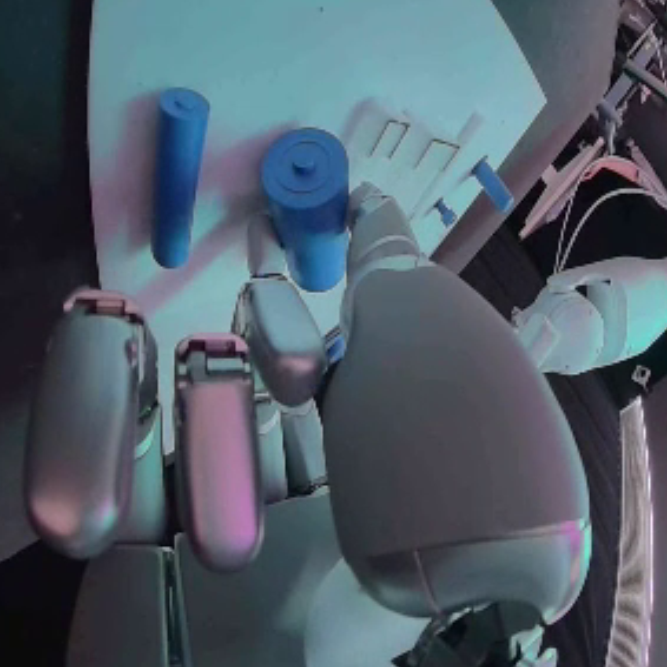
Estimate the true distance between the short blue cylinder near (309, 194) and the blue rod near (177, 175). In m, please.

The real-world distance between the short blue cylinder near (309, 194) and the blue rod near (177, 175) is approximately 0.047 m.

Tell me which of the short blue cylinder near (309, 194) and the blue rod near (177, 175) is more distant from the lens.

Between the short blue cylinder near (309, 194) and the blue rod near (177, 175), the object deeper in the scene is the short blue cylinder.

wondering how long the blue rod near (177, 175) is
In m, please.

The true length of the blue rod near (177, 175), not its pixel size, is 0.048 m.

